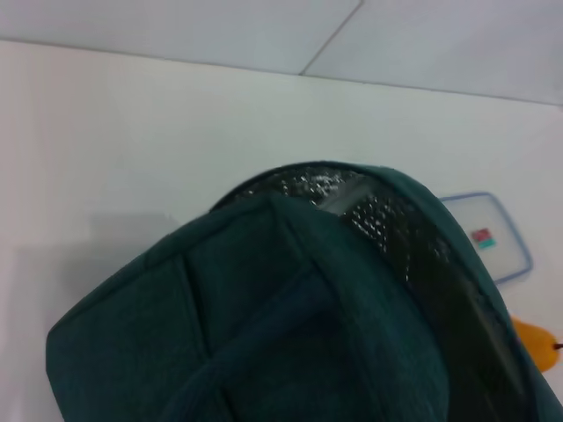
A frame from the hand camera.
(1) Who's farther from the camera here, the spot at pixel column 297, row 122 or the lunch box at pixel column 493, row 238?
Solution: the lunch box at pixel column 493, row 238
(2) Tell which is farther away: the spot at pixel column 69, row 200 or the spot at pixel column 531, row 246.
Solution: the spot at pixel column 531, row 246
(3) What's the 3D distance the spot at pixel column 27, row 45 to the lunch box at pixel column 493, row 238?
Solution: 19.9 inches
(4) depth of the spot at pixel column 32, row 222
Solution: 13.1 inches
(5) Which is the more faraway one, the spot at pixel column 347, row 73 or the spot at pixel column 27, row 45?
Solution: the spot at pixel column 347, row 73
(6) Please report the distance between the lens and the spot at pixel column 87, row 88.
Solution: 15.9 inches
